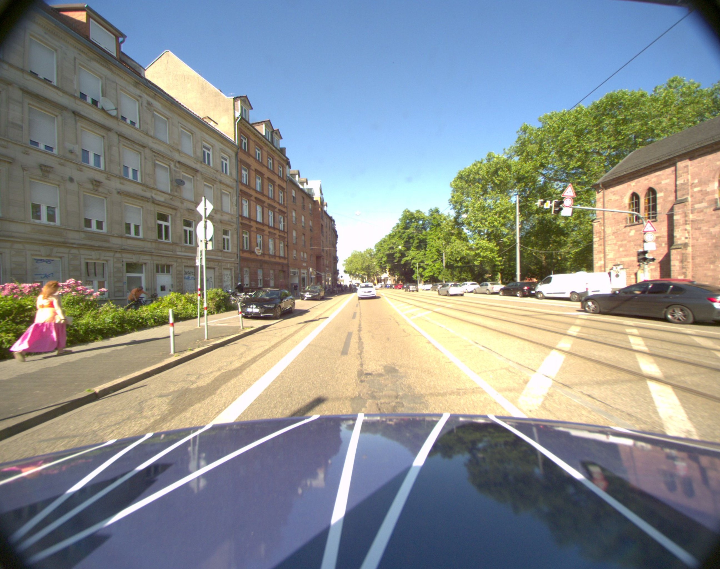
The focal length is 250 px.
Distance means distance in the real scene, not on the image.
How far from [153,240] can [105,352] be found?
13685mm

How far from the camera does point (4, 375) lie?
483 cm

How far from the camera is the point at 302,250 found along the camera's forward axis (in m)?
36.9

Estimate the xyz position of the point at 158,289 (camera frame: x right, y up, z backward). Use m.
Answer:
(-13.93, -0.17, -17.36)

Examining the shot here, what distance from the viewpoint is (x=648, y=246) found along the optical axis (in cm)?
1527

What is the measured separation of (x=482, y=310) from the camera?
47.8 feet

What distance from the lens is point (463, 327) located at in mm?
9221

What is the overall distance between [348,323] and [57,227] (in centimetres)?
1548

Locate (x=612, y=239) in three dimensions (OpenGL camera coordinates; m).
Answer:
(20.85, 3.93, -20.97)

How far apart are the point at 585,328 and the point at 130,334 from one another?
15639 mm

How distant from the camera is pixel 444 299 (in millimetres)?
24525

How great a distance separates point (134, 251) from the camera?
15733 mm

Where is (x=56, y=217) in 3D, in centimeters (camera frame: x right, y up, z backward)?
(-1530, 347, -1270)

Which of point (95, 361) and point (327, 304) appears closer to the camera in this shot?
point (95, 361)

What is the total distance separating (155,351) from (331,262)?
47.6m

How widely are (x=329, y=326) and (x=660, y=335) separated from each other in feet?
34.4

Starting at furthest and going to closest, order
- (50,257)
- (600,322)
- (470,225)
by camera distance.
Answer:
1. (470,225)
2. (50,257)
3. (600,322)

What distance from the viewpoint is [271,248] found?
28.4 m

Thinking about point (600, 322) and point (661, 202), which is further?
point (661, 202)

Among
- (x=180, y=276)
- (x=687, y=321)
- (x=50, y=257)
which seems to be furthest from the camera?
(x=180, y=276)

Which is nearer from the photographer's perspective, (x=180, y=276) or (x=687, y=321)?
(x=687, y=321)

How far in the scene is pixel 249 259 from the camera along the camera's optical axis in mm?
25599

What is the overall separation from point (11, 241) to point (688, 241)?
37.3m
